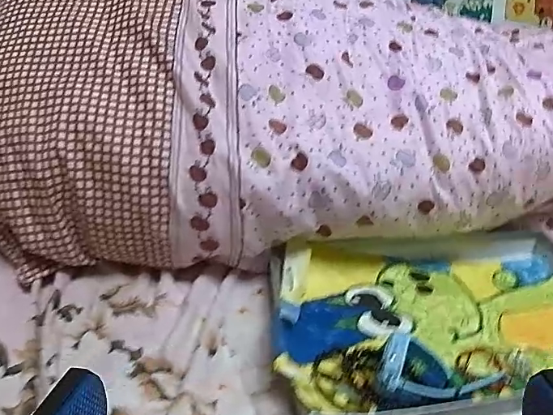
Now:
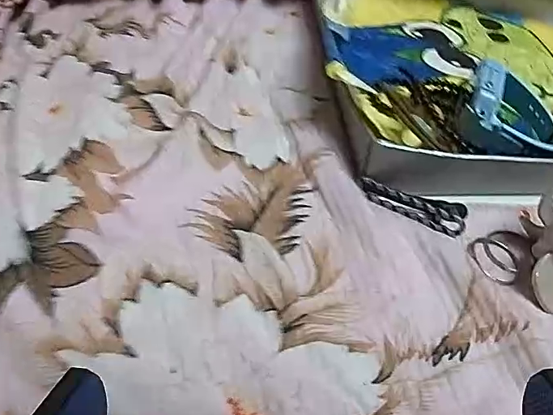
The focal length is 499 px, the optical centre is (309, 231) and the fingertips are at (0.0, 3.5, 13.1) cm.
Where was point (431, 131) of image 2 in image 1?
[352, 396]
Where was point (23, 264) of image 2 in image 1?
out of view
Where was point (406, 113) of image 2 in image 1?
[335, 383]
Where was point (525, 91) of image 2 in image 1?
[426, 351]
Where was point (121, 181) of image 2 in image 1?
out of view
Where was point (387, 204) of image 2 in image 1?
out of view
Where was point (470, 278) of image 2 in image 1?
out of view
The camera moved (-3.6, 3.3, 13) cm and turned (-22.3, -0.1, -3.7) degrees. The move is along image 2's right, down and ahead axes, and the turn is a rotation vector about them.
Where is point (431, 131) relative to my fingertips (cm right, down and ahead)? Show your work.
Match in image 1: (352, 396)
Lens distortion: small
With the camera's turn undone = (352, 396) rotated by (22.3, 0.1, 3.7) degrees = (347, 199)
Shift in x = 347 - 431 = -84 px
Pixels from centre = 347 - 309 = 38 px
Depth = (focal length × move right - pixels from centre × move ahead) / shift = (499 × (-3.6) - 38 × 13) / (-84) = (-1796.4 - 494) / (-84) = -2290.4 / (-84) = 27.3 cm
Right of the camera ≈ 6.9 cm
Down from the camera ≈ -5.6 cm
Offset = (right, down, depth) - fingertips = (6.9, -5.6, 27.3) - (0.0, 3.5, 13.1) = (6.9, -9.1, 14.2) cm
Would closing now pinch that exact spot? no
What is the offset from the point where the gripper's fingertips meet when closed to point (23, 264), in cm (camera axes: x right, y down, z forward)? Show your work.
Match in image 1: out of view, so can't triangulate
Estimated depth ≈ 17.9 cm
Right of the camera ≈ -11.7 cm
Down from the camera ≈ 1.4 cm
Offset = (right, down, depth) - fingertips = (-11.7, 1.4, 17.9) - (0.0, 3.5, 13.1) = (-11.7, -2.1, 4.8) cm
Would closing now pinch that exact spot? no
